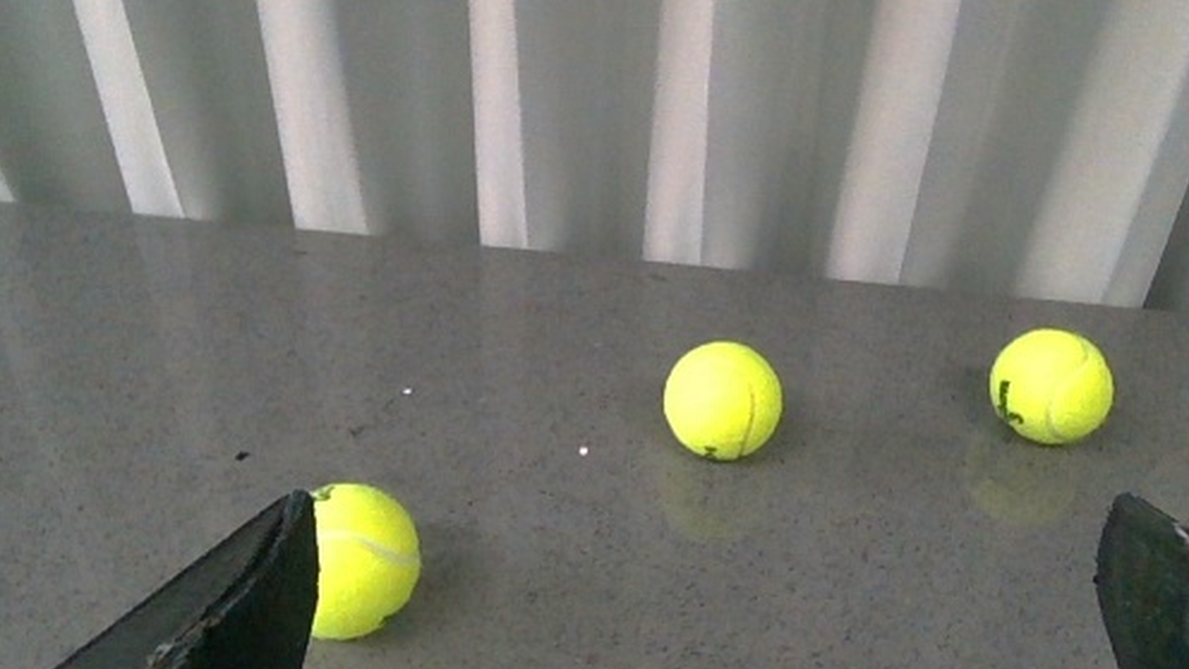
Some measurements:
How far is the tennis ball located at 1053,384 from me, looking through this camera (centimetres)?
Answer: 55.2 cm.
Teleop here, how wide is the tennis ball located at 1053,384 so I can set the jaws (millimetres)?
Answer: 68 mm.
